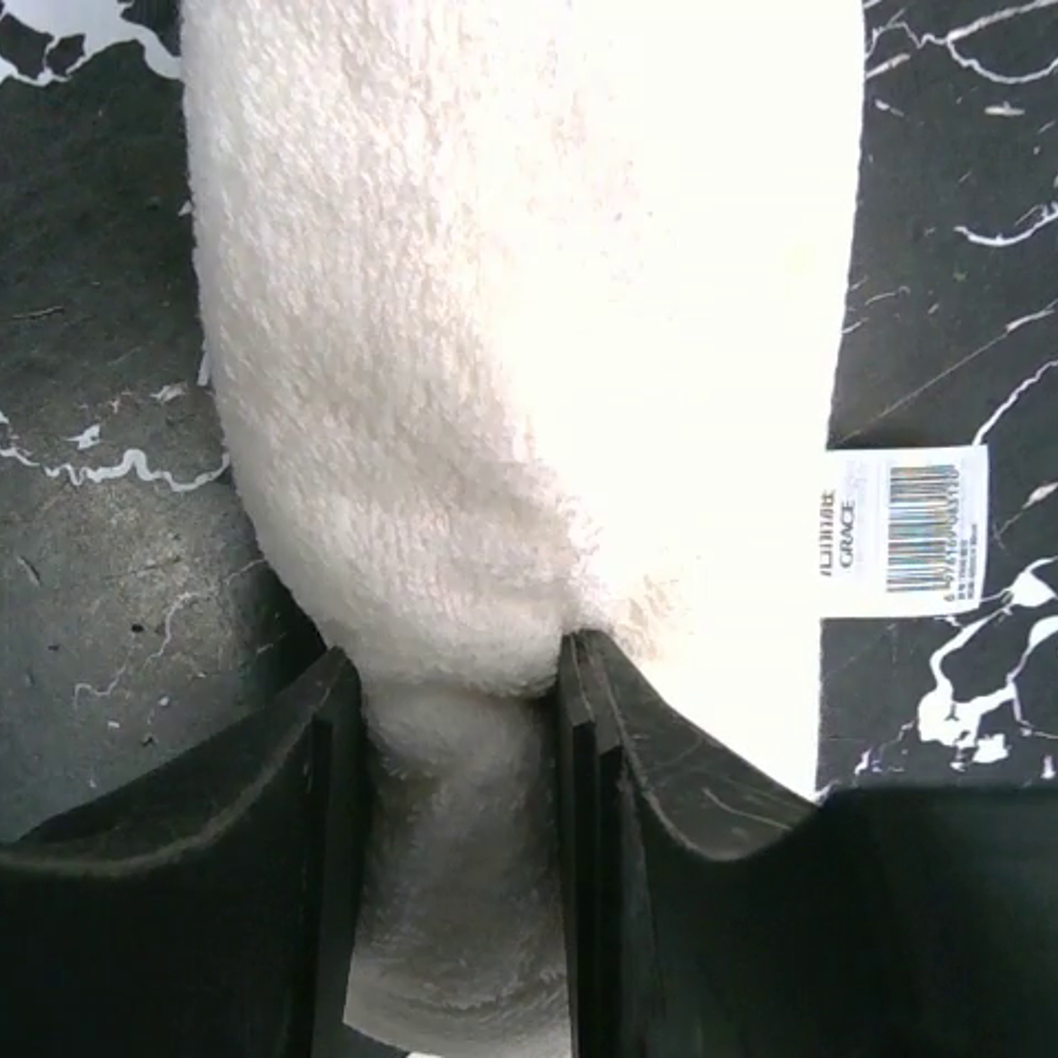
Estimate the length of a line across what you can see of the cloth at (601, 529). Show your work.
Physical size ~ 8.1 cm
Opposite edges: (256, 529), (814, 529)
Size in pixels = 814 - 256 = 558 px
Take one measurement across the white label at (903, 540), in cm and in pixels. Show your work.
Physical size ~ 3.1 cm
Opposite edges: (903, 450), (903, 616)
Size in pixels = 616 - 450 = 166 px
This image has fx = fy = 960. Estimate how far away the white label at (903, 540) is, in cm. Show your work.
Distance = focal length * physical size / size in pixels = 960 * 3.1 / 166 = 17.9 cm
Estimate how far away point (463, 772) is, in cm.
12.3
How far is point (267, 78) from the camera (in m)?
0.103
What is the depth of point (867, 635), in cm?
18.4
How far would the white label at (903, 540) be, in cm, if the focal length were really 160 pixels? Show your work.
Distance = focal length * physical size / size in pixels = 160 * 3.1 / 166 = 3.0 cm
